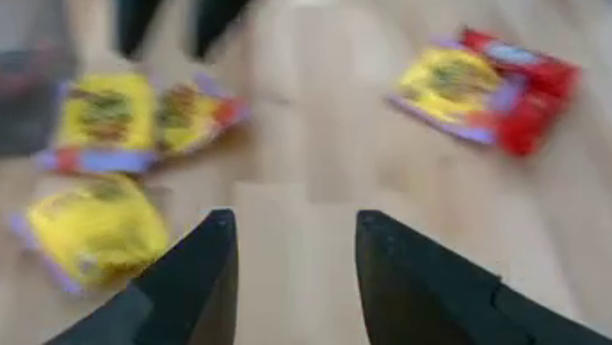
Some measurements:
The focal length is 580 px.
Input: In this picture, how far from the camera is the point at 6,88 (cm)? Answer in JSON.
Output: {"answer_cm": 34.1}
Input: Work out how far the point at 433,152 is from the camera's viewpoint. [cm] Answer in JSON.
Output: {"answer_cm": 38.8}
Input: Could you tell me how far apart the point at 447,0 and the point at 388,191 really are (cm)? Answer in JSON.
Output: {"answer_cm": 22.2}
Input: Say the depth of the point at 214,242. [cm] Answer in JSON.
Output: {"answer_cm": 9.0}
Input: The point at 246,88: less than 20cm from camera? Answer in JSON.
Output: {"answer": false}
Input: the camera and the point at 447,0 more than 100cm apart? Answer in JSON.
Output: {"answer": false}
